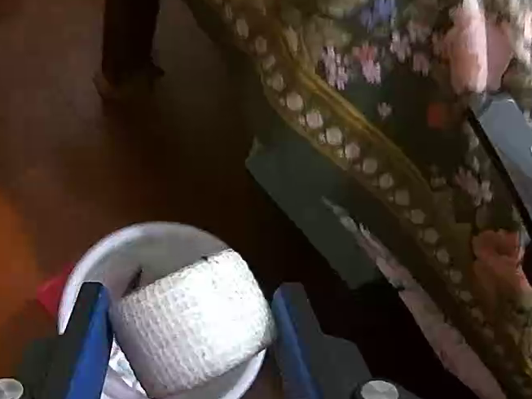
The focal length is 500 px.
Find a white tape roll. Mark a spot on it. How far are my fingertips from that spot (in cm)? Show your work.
Where the fingertips would meet: at (193, 303), depth ≈ 13.1 cm
White tape roll: at (204, 317), depth ≈ 9.6 cm
Forward = object depth − fingertip depth = 9.6 − 13.1 = -3.5 cm
Right of the fingertips ≈ 0.2 cm
Down from the fingertips ≈ -0.6 cm
Straight-line distance = √(forward² + right² + down²) = √((-3.5)² + 0.2² + (-0.6)²) = 3.6 cm
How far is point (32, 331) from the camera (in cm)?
57.5
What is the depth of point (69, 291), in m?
0.419
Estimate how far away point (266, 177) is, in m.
0.695
